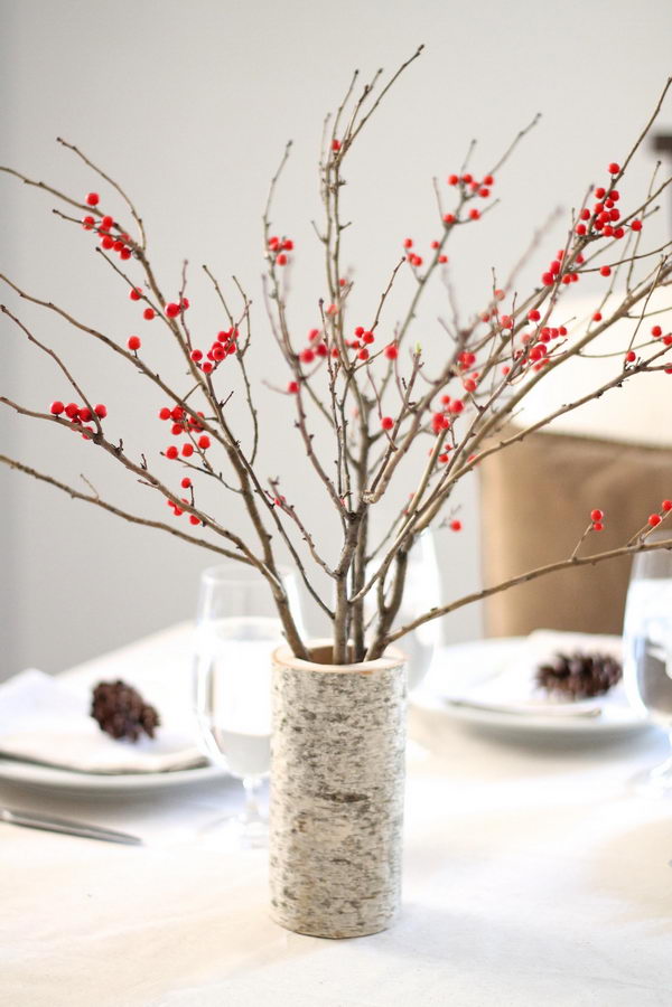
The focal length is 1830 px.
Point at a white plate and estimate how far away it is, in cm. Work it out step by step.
Pixel: (483, 668)
Endpoints: (429, 673), (649, 726)
Size in pixels = √((649 - 429)² + (726 - 673)²) = 226 px
Real size ≈ 21.4 cm
Depth = focal length · real size / size in pixels = 1830 · 21.4 / 226 = 173.3 cm
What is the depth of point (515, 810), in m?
1.546
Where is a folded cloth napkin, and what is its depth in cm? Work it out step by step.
Pixel: (524, 677)
Endpoints: (446, 697), (621, 657)
Size in pixels = √((621 - 446)² + (697 - 657)²) = 180 px
Real size ≈ 17.3 cm
Depth = focal length · real size / size in pixels = 1830 · 17.3 / 180 = 175.9 cm
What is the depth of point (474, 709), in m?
1.697
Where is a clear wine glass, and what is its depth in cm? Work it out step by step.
Pixel: (239, 685)
Endpoints: (236, 564), (239, 846)
Size in pixels = √((239 - 236)² + (846 - 564)²) = 282 px
Real size ≈ 23.2 cm
Depth = focal length · real size / size in pixels = 1830 · 23.2 / 282 = 150.6 cm
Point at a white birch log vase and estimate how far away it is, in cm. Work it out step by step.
Pixel: (337, 793)
Endpoints: (328, 646), (333, 937)
Size in pixels = √((333 - 328)² + (937 - 646)²) = 291 px
Real size ≈ 21.1 cm
Depth = focal length · real size / size in pixels = 1830 · 21.1 / 291 = 132.7 cm
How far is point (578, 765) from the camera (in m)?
1.647
